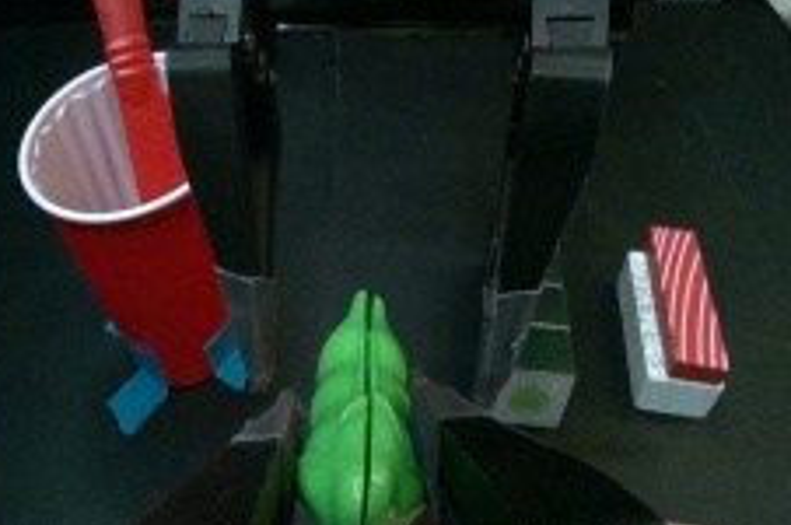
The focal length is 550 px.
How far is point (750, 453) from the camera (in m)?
0.325
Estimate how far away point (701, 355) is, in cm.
32.0
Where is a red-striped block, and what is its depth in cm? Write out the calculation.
Location: (691, 323)
Edges: (675, 229), (700, 380)
Span in pixels = √((700 - 675)² + (380 - 229)²) = 153 px
Physical span ≈ 9.1 cm
Distance = focal length · physical span / span in pixels = 550 · 9.1 / 153 = 32.7 cm
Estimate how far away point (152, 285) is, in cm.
30.5
